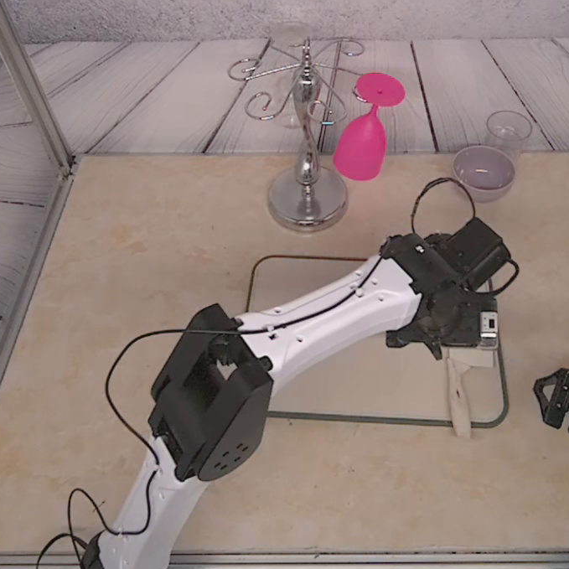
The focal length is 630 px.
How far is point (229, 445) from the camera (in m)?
0.52
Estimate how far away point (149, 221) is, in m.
1.14
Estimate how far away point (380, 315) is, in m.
0.59
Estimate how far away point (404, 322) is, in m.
0.62
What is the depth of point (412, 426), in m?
0.89
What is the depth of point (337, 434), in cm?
88.7
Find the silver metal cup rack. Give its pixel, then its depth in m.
(310, 196), 1.152 m
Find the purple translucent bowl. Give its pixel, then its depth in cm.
(482, 173), 116.7 cm
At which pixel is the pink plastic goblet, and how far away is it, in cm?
(360, 153), 103.5 cm
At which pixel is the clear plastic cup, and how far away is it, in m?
(510, 129), 1.217 m
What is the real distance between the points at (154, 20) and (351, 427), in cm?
72.0
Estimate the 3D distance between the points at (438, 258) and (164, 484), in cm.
33.2
